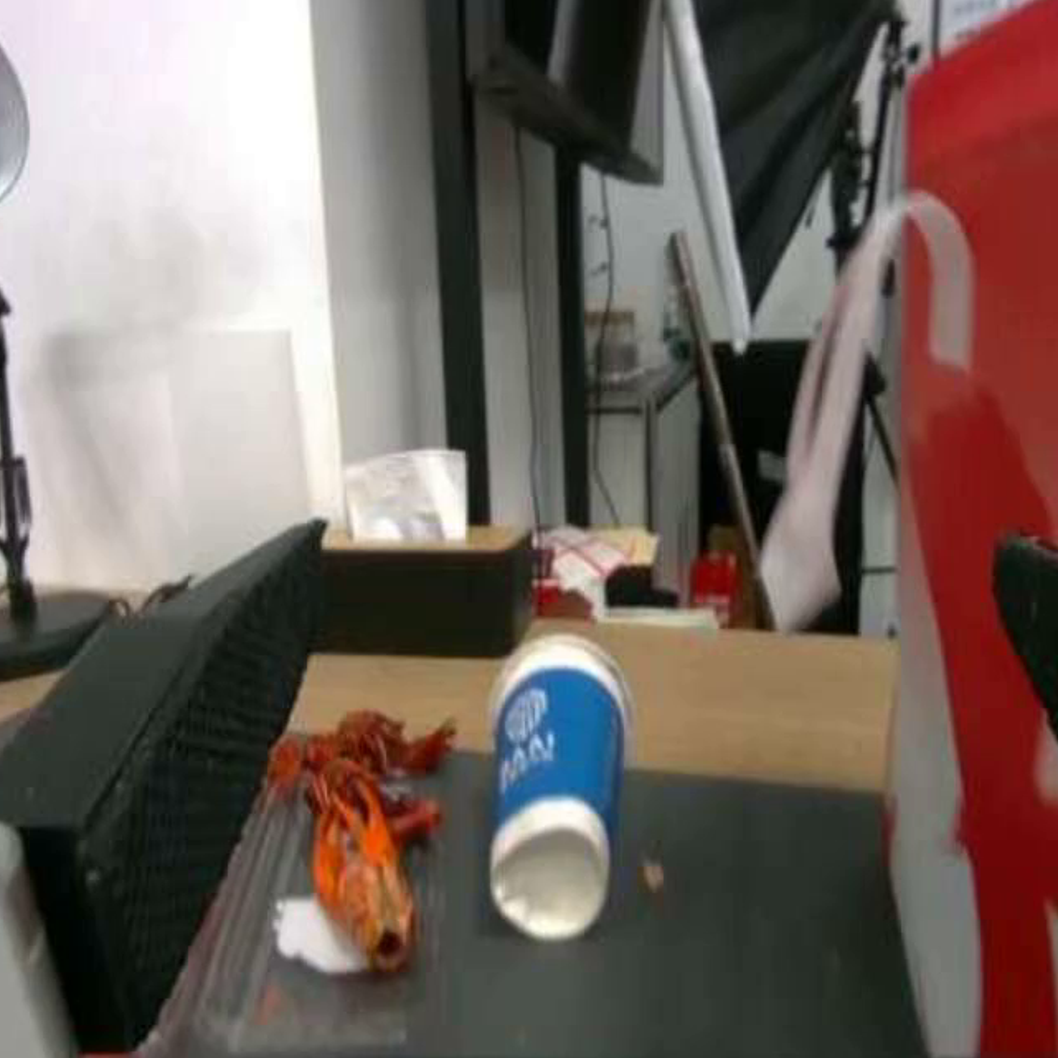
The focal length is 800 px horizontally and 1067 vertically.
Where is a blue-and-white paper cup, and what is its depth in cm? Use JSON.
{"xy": [560, 702], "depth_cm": 46.0}
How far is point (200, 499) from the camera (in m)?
0.87
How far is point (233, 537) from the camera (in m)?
0.86
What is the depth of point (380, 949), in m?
0.40
